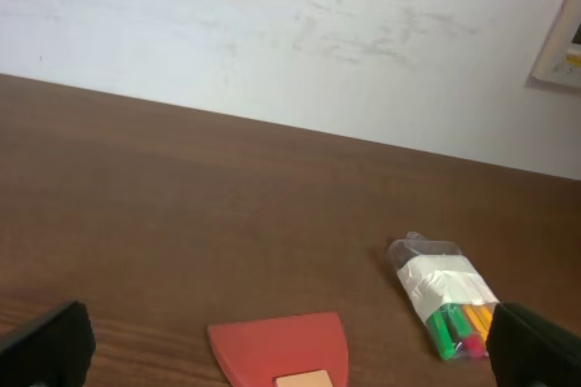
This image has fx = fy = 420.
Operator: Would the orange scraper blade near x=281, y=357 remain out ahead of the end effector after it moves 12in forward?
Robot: No
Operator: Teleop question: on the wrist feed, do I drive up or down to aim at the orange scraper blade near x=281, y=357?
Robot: Down
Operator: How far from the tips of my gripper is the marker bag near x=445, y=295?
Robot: 10.4in
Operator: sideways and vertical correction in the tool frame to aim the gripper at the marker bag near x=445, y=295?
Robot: Right: 4.7in, down: 6.0in
